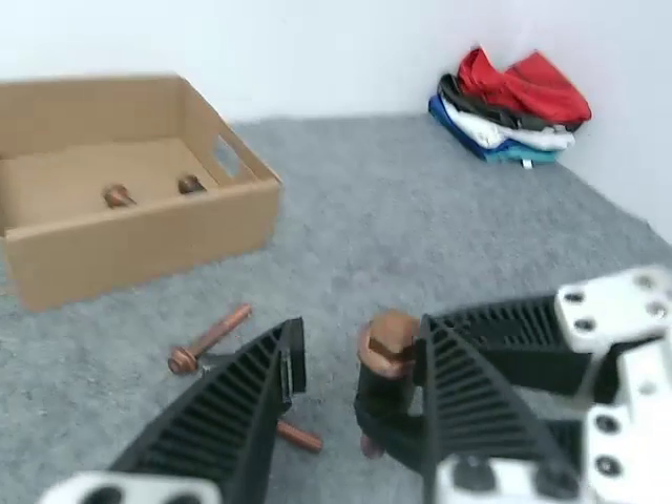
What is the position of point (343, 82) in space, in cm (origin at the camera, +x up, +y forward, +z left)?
(22.3, 62.2, -1.2)

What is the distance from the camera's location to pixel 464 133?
2.171 ft

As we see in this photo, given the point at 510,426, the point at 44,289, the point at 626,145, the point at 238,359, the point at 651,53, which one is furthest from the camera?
the point at 626,145

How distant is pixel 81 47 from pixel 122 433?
360mm

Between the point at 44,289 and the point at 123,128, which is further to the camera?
the point at 123,128

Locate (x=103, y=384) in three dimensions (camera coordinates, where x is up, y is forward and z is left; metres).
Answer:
(-0.080, 0.290, 0.141)

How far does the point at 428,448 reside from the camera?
85 mm

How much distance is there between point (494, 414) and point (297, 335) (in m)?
0.047

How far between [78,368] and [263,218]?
0.556ft

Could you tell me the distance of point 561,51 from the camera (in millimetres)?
690

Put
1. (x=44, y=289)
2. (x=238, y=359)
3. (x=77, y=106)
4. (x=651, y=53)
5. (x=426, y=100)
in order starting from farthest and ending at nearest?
(x=426, y=100) > (x=651, y=53) > (x=77, y=106) > (x=44, y=289) > (x=238, y=359)

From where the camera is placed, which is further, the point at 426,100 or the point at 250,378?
the point at 426,100

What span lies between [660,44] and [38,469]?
2.448ft

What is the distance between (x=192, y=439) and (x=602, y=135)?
731 mm

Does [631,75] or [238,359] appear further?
[631,75]

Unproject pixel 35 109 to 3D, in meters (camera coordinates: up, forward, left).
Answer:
(0.122, 0.407, 0.256)

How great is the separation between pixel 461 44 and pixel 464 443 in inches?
27.68

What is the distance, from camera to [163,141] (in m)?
0.493

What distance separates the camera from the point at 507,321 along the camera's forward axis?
0.506ft

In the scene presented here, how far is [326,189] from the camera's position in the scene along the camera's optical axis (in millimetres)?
509

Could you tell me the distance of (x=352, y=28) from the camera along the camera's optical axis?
1.890 ft

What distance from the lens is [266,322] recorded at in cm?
35.6

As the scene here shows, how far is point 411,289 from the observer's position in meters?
0.427
